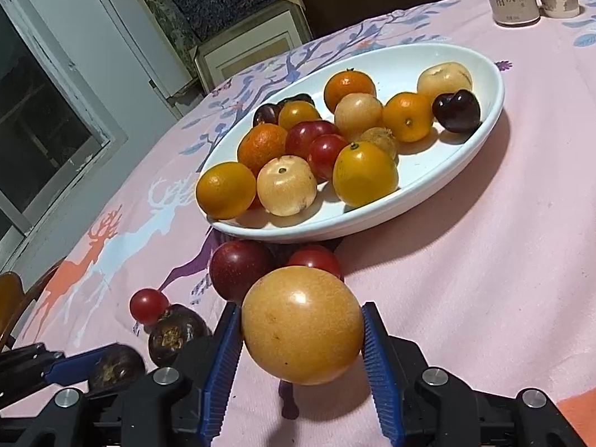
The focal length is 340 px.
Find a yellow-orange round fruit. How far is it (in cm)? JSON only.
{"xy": [303, 325], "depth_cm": 10.3}
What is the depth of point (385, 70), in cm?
31.8
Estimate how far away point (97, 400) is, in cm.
6.6
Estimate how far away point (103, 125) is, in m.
1.294
